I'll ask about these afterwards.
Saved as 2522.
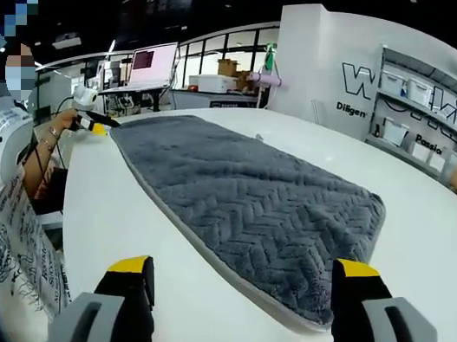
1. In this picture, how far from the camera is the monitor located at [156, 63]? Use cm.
Roughly 83.6 cm.
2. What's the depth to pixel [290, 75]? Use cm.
Approximately 247.9 cm.
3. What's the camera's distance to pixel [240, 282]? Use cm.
13.9 cm or so.
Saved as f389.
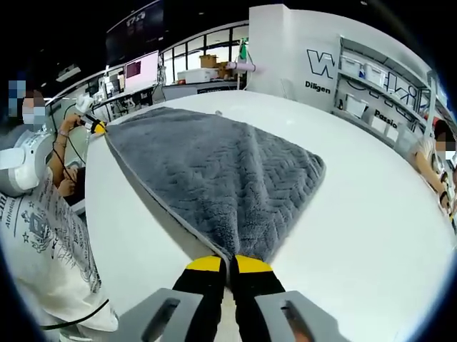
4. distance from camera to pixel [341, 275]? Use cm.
It's about 10.9 cm away.
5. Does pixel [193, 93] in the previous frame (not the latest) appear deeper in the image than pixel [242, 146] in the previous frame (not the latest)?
Yes
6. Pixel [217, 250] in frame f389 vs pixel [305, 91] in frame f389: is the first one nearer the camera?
Yes
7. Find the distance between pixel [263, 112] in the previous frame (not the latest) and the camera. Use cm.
The camera is 107.1 cm from pixel [263, 112] in the previous frame (not the latest).
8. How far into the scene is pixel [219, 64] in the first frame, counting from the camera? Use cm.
It's roughly 274.4 cm from the lens.
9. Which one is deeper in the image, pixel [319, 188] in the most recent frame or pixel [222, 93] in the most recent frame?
The farther one is pixel [222, 93] in the most recent frame.
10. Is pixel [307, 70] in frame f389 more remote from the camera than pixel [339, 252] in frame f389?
Yes
